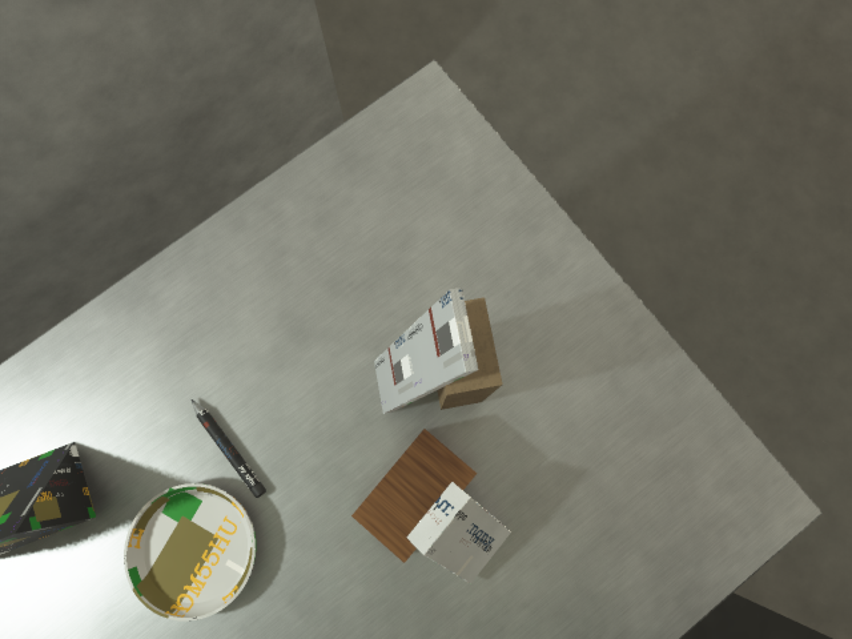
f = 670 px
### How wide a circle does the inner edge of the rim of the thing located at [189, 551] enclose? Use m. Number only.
0.101

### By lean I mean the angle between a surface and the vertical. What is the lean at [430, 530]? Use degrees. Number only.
54

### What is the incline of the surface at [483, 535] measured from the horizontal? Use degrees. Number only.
53

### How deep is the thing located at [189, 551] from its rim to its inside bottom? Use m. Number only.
0.015

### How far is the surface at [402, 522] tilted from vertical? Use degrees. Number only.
90

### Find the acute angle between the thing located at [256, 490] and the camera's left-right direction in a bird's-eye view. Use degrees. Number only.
51

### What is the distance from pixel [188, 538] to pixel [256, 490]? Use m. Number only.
0.068

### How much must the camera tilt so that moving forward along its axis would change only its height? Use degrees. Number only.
11

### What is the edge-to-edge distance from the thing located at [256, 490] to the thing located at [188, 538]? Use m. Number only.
0.013

